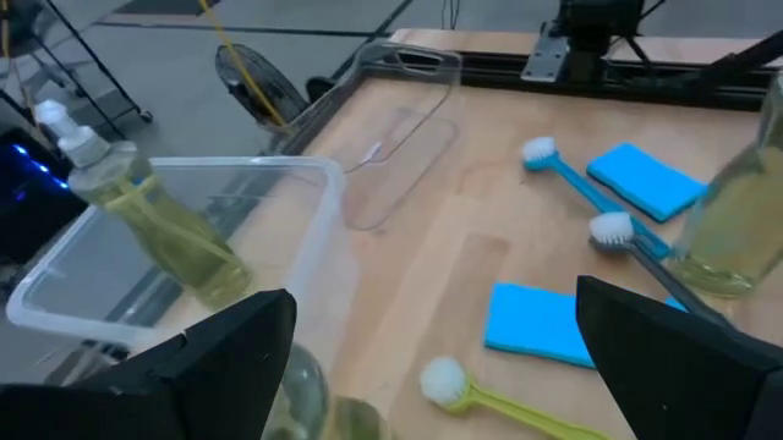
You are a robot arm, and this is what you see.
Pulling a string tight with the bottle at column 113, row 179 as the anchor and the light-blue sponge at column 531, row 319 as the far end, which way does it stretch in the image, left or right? right
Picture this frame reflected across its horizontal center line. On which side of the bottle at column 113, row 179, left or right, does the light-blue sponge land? right
